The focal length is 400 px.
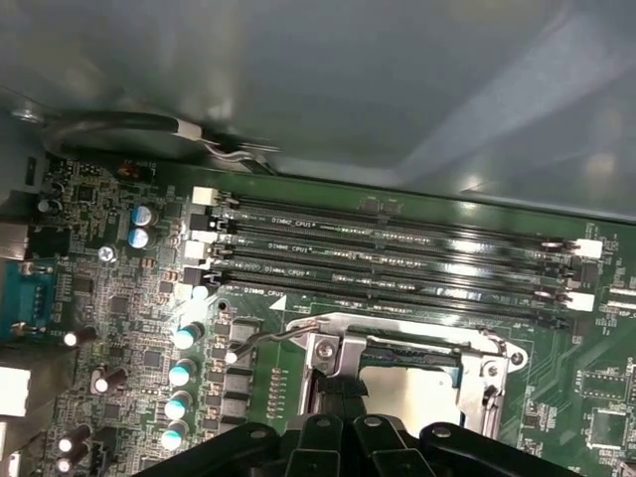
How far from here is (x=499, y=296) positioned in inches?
6.51

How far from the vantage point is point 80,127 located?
0.103 metres

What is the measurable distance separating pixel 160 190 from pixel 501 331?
15.7cm

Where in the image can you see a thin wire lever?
(266, 335)

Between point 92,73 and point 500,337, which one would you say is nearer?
point 92,73

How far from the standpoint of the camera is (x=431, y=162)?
0.117 meters

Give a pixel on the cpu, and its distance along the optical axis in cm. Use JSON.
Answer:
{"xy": [409, 392], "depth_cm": 16.6}

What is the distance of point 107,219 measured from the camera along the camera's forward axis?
16.5 cm

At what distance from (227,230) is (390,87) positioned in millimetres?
102

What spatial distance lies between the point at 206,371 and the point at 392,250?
93 mm

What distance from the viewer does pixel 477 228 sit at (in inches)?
6.50

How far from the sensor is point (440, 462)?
0.103m

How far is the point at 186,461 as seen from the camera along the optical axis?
89mm

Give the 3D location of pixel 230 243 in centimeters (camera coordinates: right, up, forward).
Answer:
(-3.5, 0.0, 16.1)

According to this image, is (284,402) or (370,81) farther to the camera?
(284,402)

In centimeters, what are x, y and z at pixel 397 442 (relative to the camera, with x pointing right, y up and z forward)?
(2.1, -5.0, 9.9)

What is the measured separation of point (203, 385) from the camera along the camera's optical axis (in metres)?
0.167

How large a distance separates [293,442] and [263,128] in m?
0.087

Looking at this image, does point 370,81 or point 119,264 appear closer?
point 370,81
